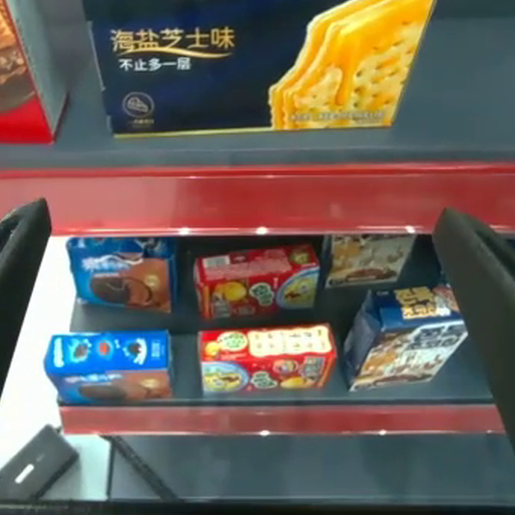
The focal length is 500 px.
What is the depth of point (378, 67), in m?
0.242
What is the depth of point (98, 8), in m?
0.218
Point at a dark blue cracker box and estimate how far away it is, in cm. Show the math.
Position in the image: (106, 366)
Edge pixels: (46, 370), (169, 365)
Apparent span = sqrt((169 - 46)^2 + (370 - 365)^2) = 123 px
Real span ≈ 12.9 cm
Depth = focal length * real span / apparent span = 500 * 12.9 / 123 = 52.4 cm
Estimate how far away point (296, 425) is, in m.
0.565
